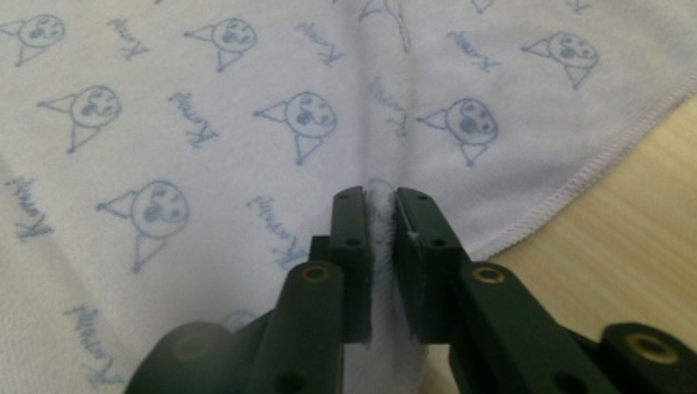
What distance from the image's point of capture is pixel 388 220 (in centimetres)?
10.2

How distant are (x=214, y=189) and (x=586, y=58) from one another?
0.544 feet

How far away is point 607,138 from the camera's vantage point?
0.130 m

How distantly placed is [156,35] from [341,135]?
109 millimetres

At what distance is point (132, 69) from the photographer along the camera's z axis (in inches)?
6.44

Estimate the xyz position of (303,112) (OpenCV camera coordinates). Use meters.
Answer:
(-0.018, -0.035, 0.147)

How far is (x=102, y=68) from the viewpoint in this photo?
16.4 cm

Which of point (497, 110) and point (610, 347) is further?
point (497, 110)

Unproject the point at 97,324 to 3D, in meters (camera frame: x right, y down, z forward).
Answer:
(-0.070, 0.036, 0.099)

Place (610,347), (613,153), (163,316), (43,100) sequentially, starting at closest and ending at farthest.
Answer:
1. (610,347)
2. (163,316)
3. (613,153)
4. (43,100)

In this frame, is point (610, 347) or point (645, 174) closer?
point (610, 347)

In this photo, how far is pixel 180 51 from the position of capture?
16.6 centimetres

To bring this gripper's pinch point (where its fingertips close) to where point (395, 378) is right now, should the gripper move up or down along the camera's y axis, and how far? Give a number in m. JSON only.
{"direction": "down", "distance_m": 0.039}

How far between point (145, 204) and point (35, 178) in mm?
46

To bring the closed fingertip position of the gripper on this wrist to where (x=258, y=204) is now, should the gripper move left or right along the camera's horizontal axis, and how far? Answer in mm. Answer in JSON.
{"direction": "left", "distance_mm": 39}

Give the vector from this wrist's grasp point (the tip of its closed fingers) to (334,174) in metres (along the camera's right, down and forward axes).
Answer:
(-0.014, -0.014, 0.016)

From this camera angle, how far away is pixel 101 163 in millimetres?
135

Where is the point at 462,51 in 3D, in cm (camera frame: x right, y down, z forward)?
(5.2, -6.5, 16.0)

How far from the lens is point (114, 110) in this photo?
15.2 centimetres

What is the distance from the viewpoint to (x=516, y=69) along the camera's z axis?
0.154 m

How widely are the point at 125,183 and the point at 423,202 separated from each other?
107mm

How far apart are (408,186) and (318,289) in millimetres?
65

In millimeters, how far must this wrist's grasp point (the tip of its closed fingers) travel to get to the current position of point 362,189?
10

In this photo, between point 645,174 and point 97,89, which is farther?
point 97,89

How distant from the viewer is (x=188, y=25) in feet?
0.564

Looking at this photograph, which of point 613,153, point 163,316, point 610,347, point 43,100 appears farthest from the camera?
point 43,100

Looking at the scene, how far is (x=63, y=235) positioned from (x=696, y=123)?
0.787 ft
